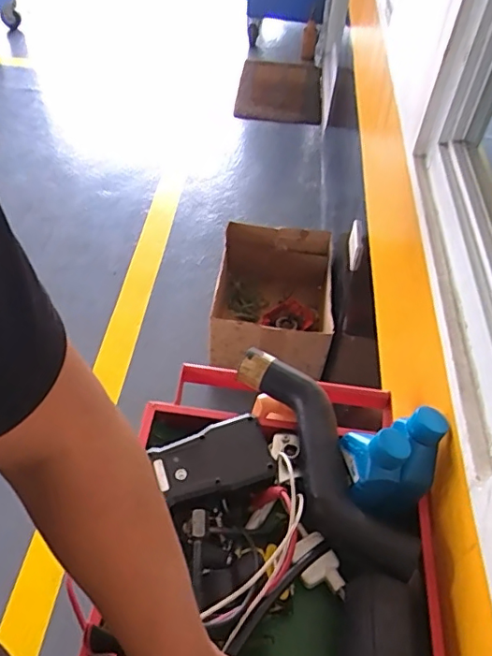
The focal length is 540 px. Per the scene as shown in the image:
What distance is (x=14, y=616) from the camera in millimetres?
1047

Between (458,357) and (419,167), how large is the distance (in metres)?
0.36

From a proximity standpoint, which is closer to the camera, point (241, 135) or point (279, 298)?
point (279, 298)

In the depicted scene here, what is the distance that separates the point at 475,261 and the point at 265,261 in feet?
3.91

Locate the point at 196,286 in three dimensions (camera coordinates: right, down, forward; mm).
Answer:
(-181, -151, 1977)

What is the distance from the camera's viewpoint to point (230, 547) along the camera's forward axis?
589mm

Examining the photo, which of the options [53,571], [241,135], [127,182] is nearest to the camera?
[53,571]

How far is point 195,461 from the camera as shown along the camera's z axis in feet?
1.94

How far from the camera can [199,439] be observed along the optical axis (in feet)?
2.00

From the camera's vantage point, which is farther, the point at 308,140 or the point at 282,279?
the point at 308,140

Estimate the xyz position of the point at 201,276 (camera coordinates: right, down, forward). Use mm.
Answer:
(-163, -187, 1970)

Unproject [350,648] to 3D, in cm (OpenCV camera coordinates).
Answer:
(9.9, 30.6, 50.4)

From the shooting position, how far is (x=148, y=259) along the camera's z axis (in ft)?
6.41

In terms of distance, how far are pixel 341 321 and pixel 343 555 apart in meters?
0.92

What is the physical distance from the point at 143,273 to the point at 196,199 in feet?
1.61

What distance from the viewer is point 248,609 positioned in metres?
0.50

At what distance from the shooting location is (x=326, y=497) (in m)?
0.57

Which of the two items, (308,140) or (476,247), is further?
(308,140)

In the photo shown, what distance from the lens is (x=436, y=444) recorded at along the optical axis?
0.58 metres

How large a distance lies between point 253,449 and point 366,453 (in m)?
0.12

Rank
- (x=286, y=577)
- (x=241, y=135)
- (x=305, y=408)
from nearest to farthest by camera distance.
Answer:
(x=286, y=577), (x=305, y=408), (x=241, y=135)

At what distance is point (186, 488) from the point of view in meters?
0.58

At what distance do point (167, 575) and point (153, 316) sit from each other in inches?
67.99
